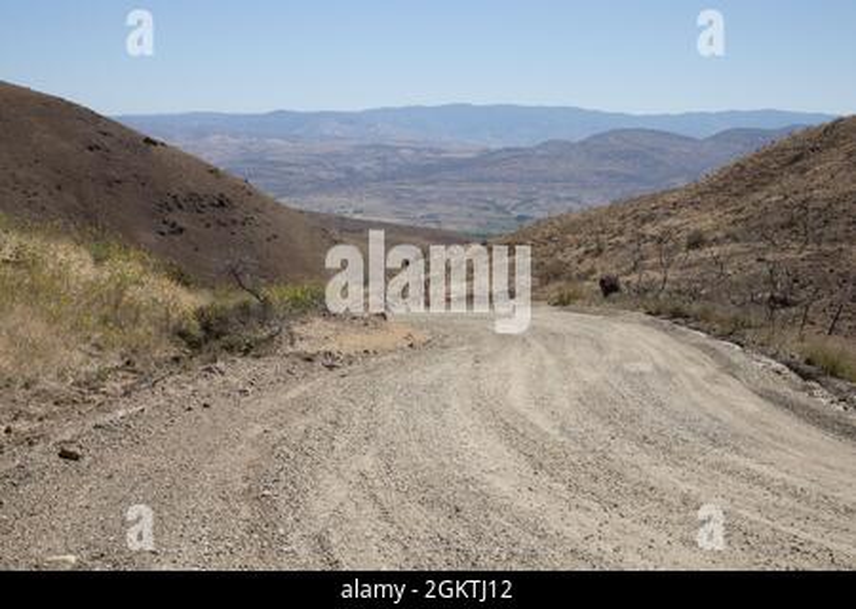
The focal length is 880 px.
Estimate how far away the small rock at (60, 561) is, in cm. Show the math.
Edge pixels: (43, 562), (78, 562)
True size ~ 26.7 cm
Size in the image = 78 - 43 = 35 px
Distance from the camera = focal length * true size / size in the image = 880 * 26.7 / 35 = 671.3 cm
